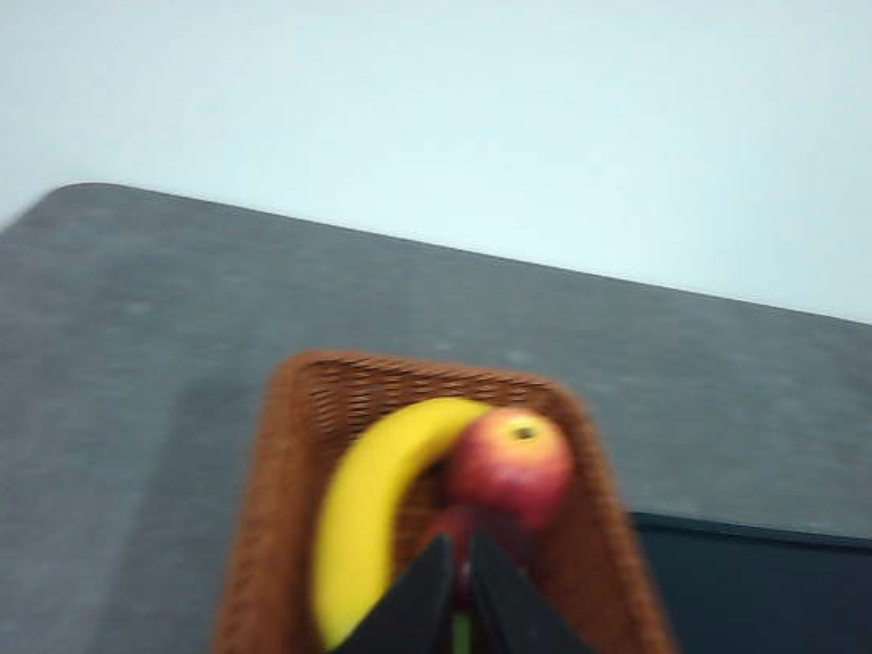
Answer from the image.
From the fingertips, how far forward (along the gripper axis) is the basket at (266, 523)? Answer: About 17.7 centimetres along the axis.
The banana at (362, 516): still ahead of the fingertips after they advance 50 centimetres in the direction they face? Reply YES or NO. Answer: NO
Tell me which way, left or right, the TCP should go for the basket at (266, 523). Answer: Confirmed: left.
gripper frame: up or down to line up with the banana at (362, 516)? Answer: Shift down.
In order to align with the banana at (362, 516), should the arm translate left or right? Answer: My answer: left.
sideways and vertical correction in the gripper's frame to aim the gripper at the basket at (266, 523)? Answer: You'd move 8.9 centimetres left and 10.3 centimetres down.
